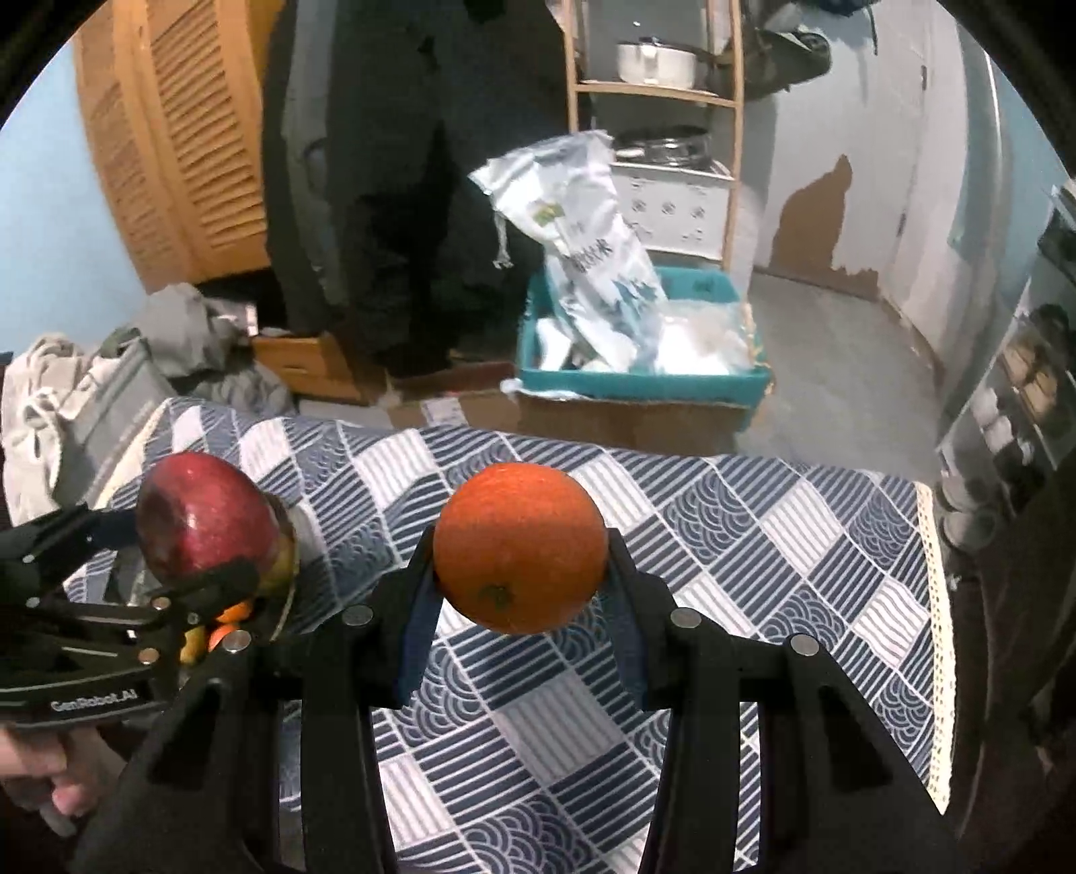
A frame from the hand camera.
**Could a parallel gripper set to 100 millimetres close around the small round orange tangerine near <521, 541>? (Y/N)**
Y

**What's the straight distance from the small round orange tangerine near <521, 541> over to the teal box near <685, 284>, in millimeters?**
704 millimetres

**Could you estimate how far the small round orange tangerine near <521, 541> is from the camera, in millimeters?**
89 millimetres

